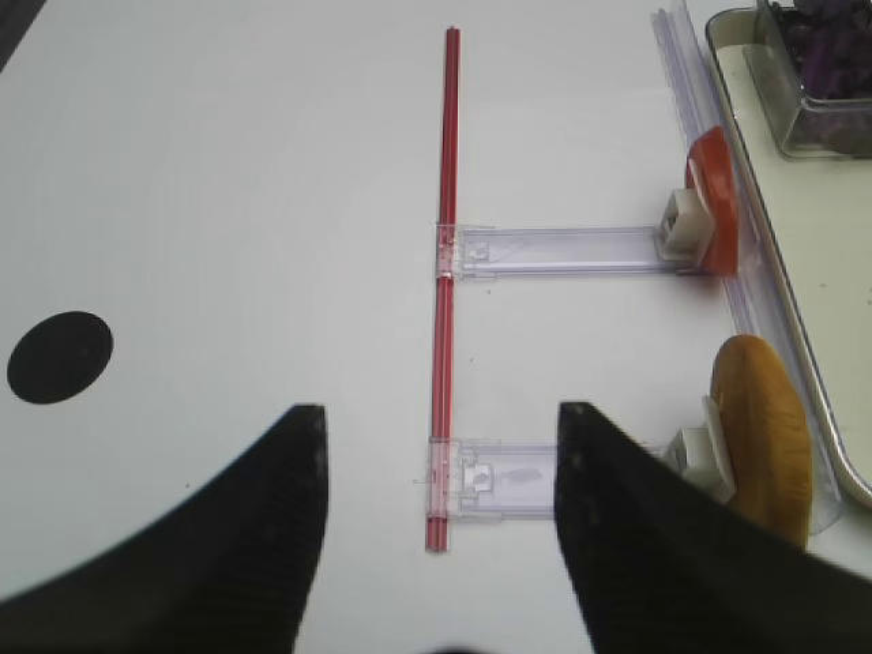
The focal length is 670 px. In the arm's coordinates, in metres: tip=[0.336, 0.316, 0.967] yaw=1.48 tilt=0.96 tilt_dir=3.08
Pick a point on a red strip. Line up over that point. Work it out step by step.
Red strip: pixel (443, 334)
Spot straight below the gripper: (459, 623)
Error right in the picture ~ -0.004 m
Error up in the picture ~ 0.147 m
Picture right, in the arm's axes = (cos(yaw), sin(yaw)) = (cos(1.48), sin(1.48)) = (0.091, 0.996)
Picture up, in the arm's axes = (-sin(yaw), cos(yaw)) = (-0.996, 0.091)
Move = error right * picture right + error up * picture up = -0.004 * (0.091, 0.996) + 0.147 * (-0.996, 0.091) = (-0.147, 0.009) m
Target = tip + move = (0.336, 0.316) + (-0.147, 0.009) = (0.189, 0.325) m
Length of the move = sqrt((-0.147)**2 + 0.009**2) = 0.147 m
Lined up before moving (within 0.02 m)? 0.147 >= 0.02, so no
